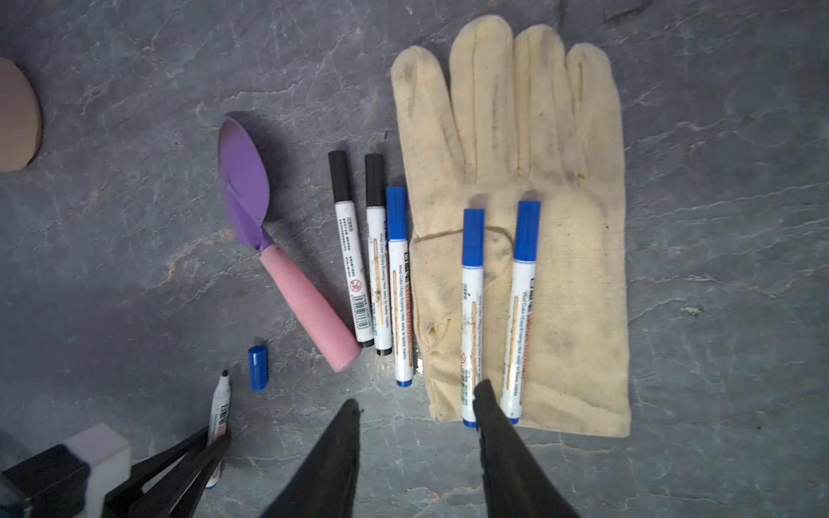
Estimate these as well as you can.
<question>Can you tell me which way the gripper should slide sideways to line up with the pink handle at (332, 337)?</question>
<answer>left</answer>
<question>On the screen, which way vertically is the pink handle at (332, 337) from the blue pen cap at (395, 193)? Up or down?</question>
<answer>down</answer>
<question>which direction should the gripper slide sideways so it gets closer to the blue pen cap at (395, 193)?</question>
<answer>left</answer>
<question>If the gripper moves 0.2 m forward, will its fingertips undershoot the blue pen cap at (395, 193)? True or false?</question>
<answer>False.</answer>
